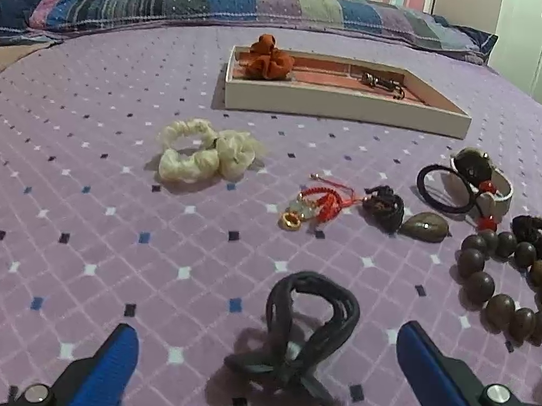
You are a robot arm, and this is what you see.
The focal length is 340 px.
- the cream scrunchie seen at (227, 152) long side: 76mm
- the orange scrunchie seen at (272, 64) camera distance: 450mm
